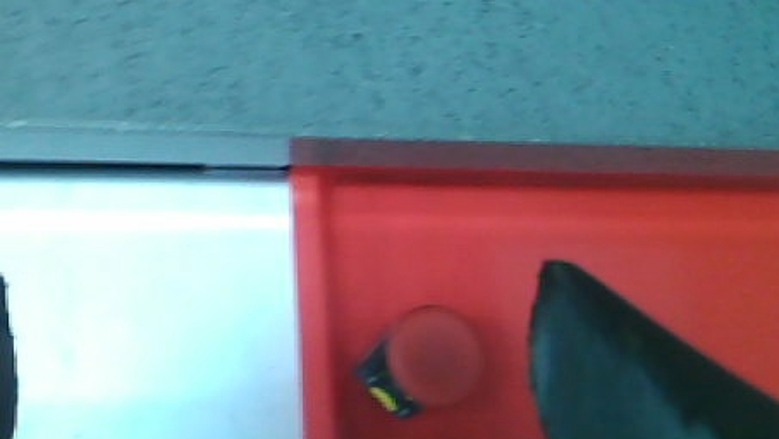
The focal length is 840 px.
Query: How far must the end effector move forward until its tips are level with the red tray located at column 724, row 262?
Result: About 27.6 centimeters.
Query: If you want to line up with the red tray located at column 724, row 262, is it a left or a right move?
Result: Right.
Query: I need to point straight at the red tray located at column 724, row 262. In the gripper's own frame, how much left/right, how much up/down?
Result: Right: 22.3 centimeters / down: 15.5 centimeters.
